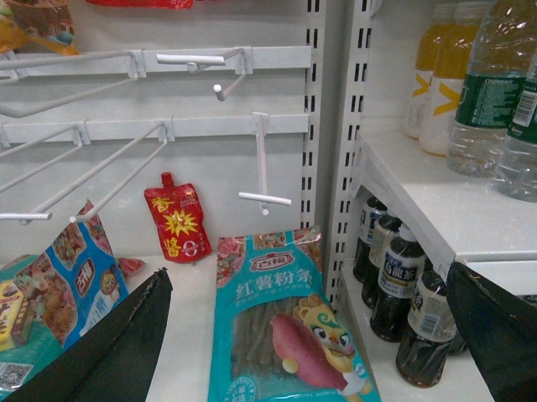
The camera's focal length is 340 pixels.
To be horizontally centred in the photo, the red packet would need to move right.
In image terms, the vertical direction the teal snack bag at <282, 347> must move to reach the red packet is up.
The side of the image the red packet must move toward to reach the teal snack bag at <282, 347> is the right.
